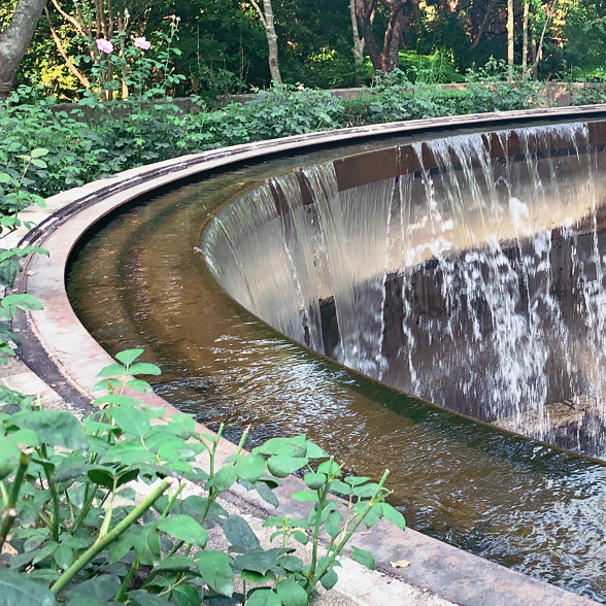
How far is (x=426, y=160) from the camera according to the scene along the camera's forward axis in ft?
25.2

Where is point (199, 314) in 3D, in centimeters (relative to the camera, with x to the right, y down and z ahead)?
(-41, 5, 335)

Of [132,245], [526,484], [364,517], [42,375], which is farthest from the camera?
[132,245]

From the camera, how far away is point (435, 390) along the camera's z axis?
8181 mm

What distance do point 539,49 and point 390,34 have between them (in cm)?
380

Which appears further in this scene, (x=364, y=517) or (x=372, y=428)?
(x=372, y=428)

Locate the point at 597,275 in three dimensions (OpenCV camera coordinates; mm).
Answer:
(3574, -332, 10154)

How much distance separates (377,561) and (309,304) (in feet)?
14.8

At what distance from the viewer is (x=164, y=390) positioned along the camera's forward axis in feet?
8.69

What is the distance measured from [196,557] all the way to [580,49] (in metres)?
20.4

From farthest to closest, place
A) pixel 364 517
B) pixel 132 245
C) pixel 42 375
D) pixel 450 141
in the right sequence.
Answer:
pixel 450 141 > pixel 132 245 > pixel 42 375 > pixel 364 517

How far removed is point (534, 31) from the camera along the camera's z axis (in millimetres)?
19118

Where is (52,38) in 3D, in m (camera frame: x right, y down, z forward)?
(-3.80, -4.01, 12.92)

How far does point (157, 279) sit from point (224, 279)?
0.57m

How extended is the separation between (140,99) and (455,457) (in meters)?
6.08

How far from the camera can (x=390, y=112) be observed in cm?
1021

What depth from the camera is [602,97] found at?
43.4ft

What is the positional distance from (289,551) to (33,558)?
375 mm

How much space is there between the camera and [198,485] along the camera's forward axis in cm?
193

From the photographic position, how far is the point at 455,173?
8.07 metres

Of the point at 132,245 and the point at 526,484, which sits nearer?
the point at 526,484

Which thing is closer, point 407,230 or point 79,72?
point 407,230

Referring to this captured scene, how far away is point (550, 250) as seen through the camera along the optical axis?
372 inches
